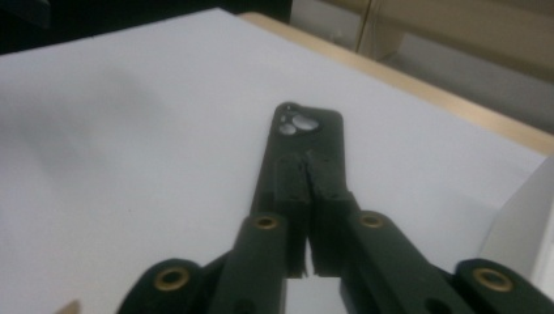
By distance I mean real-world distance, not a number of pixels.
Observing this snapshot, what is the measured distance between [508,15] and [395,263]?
1612mm

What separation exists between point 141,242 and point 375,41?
1.698 metres

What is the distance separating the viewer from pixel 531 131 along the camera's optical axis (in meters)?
0.386

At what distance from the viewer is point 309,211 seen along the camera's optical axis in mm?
77

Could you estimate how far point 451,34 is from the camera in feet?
4.459

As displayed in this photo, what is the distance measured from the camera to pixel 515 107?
1713 millimetres

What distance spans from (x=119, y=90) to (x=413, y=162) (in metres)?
0.361

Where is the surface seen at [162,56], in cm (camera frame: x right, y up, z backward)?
(-17.6, 15.4, -43.5)

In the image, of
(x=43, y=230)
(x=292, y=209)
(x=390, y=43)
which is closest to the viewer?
(x=292, y=209)

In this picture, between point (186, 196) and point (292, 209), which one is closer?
point (292, 209)

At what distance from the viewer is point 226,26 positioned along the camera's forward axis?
54.3 cm

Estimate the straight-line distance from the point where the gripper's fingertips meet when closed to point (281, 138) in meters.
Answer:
0.189

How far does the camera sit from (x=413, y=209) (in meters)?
0.253

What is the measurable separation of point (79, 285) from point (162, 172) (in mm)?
109

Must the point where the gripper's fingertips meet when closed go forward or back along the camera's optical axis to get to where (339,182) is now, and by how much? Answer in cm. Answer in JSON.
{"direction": "back", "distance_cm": 2.9}

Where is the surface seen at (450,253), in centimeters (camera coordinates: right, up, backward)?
(13.7, -7.6, -22.3)

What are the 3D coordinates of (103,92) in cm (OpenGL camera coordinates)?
(-21.8, 8.1, -35.5)

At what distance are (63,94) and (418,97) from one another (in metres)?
0.491

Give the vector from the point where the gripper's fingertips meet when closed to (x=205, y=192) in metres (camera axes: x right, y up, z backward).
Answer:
(-0.072, -0.025, -0.139)

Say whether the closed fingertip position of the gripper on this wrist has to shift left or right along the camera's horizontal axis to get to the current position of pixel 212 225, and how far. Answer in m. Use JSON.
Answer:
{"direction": "left", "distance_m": 0.061}

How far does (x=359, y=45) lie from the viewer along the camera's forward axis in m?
1.707

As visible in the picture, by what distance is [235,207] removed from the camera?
24.2cm

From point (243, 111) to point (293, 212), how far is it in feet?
0.932

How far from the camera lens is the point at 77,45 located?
0.441 m

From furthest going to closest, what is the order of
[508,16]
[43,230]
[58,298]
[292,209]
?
[508,16], [43,230], [58,298], [292,209]

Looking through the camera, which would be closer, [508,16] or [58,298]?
[58,298]

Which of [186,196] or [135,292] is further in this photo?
[186,196]
